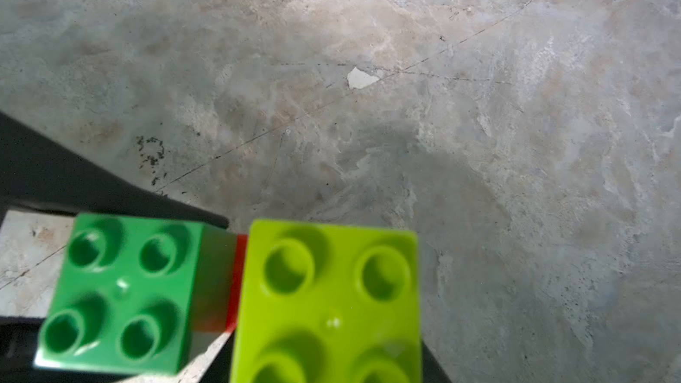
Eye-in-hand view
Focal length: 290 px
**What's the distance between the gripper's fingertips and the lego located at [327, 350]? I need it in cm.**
5.2 cm

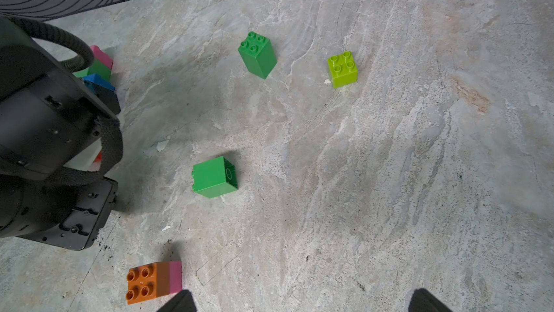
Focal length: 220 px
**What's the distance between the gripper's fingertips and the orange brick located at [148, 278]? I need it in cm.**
20.2 cm

